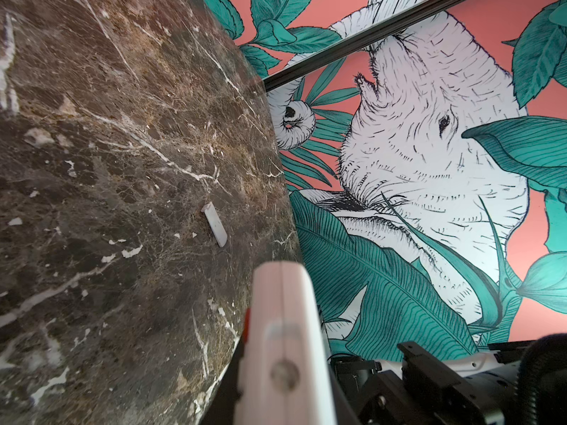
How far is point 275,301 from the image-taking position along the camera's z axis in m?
0.066

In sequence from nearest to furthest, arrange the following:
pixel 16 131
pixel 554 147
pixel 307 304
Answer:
pixel 307 304 → pixel 16 131 → pixel 554 147

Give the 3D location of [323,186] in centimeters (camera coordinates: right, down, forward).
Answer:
(12.9, -8.0, 78.3)

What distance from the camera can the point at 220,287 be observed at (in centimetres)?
31.9

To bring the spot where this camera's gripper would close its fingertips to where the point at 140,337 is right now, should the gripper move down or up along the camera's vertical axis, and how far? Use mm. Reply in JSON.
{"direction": "down", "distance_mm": 50}

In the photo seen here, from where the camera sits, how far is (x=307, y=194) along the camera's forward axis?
0.799m

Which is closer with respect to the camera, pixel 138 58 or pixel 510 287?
pixel 138 58

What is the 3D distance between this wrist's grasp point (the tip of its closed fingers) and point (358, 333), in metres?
0.750

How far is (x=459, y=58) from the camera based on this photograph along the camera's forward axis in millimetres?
670

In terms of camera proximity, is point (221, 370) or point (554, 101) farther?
point (554, 101)

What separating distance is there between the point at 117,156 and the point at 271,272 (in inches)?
8.64

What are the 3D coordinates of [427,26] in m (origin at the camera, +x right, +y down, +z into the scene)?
(0.422, -0.513, 0.698)

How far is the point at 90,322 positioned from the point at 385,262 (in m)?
0.708

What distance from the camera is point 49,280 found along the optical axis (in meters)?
0.151

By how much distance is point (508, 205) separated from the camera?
62.7 cm

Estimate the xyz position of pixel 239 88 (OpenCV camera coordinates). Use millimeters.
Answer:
(-106, -278, 558)

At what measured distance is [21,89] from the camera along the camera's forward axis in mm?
156

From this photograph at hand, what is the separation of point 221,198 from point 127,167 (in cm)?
15.8

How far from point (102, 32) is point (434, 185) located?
2.506 feet

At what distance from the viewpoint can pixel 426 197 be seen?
0.688 meters

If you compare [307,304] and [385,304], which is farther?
[385,304]

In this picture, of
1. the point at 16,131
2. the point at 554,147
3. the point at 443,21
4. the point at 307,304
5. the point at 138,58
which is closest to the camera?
the point at 307,304

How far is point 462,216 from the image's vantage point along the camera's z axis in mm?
659

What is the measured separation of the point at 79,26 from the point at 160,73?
0.095 meters

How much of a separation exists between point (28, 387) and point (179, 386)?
4.77 inches

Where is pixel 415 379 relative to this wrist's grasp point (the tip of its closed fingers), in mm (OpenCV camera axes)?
(92, 57, 70)

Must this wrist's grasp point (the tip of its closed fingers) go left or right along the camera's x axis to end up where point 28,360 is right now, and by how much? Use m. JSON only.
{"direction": "left", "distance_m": 0.143}
